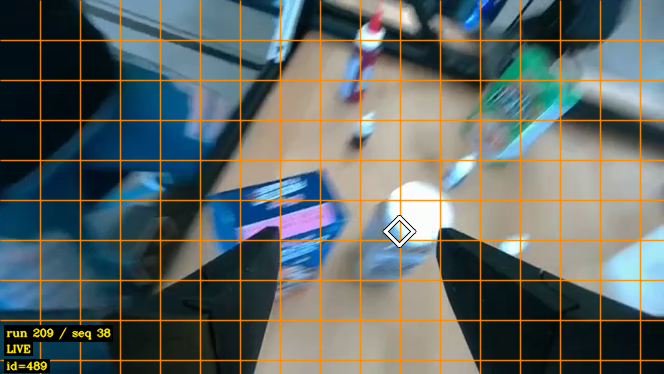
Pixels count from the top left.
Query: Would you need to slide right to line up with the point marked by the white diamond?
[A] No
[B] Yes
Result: [B]
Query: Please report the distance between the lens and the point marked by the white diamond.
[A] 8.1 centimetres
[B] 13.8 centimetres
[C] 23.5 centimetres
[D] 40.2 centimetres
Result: [C]
